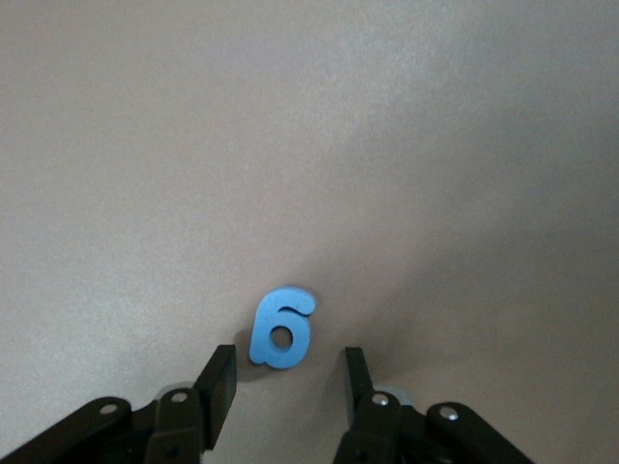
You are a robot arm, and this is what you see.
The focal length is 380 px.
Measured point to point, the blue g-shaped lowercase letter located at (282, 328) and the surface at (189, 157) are 3.2 in apart.
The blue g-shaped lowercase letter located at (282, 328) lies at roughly 6.1 in from the camera.
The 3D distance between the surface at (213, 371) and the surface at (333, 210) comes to 3.0 in.
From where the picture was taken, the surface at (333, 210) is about 6.1 in away.
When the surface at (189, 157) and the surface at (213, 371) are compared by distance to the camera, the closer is the surface at (213, 371).
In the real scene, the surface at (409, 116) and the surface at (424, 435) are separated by 4.6 in, point to point.
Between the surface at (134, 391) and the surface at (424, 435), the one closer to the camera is the surface at (424, 435).
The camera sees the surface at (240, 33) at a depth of 6.1 in.
